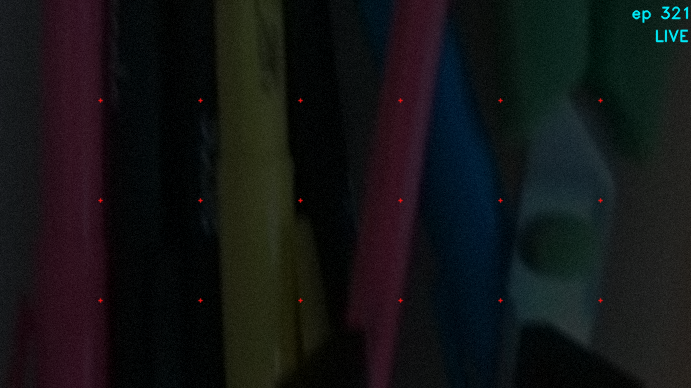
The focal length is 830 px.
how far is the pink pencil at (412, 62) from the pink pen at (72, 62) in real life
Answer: 0.051 m
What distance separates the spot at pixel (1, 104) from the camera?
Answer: 0.136 m
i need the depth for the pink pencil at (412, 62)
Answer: 0.117 m
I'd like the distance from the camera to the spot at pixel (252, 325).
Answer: 0.122 m
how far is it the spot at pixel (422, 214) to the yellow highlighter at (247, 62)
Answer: 0.035 m
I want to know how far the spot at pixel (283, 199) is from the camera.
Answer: 0.123 m
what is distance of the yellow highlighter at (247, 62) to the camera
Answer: 0.121 m
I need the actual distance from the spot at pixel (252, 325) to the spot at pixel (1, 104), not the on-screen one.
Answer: 0.057 m
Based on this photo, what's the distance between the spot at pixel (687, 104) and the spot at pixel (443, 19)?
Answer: 0.048 m
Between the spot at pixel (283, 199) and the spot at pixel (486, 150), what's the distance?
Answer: 0.032 m
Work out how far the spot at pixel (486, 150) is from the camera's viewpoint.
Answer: 0.126 m
